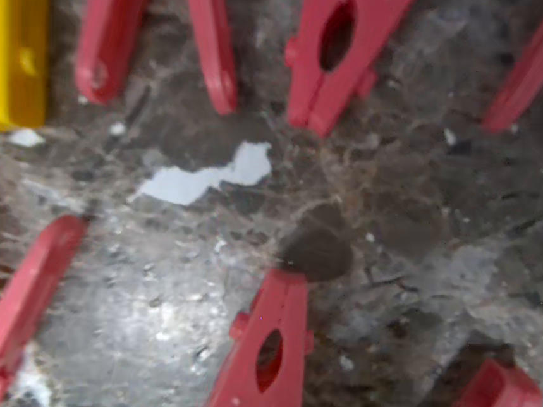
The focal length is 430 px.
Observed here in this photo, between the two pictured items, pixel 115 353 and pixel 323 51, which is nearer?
pixel 323 51

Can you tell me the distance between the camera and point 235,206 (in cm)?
9.6

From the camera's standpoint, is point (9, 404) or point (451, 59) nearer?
point (451, 59)

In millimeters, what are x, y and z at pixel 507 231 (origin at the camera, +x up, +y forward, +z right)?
(-6, 88, 50)

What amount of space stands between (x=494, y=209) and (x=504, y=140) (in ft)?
0.043

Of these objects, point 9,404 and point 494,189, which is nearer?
point 494,189

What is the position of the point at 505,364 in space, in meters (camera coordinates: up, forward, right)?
(-0.034, 0.091, 0.052)

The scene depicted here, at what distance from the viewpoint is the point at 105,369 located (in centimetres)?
10.4

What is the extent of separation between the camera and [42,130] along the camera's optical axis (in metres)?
0.100

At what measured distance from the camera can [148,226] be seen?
99 millimetres

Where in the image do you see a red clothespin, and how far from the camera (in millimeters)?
(260,383), 80 millimeters

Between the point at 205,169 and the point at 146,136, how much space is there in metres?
0.015

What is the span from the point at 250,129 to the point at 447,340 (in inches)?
2.43

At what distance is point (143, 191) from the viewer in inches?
3.87

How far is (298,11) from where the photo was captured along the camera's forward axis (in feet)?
0.297

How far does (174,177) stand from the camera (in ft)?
0.318

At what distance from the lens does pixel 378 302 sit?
0.306ft

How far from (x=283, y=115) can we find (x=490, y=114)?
0.040 meters
